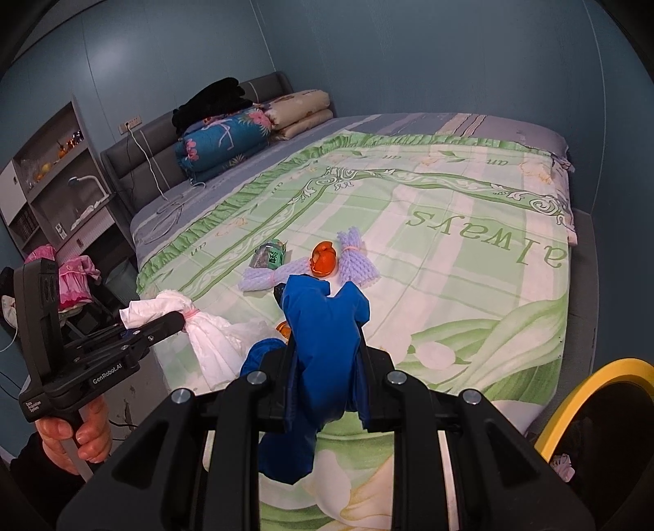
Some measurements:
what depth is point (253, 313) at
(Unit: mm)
around 427 mm
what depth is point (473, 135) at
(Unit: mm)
around 835 mm
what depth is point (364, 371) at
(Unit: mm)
around 83 mm
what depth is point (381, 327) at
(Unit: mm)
around 336 mm
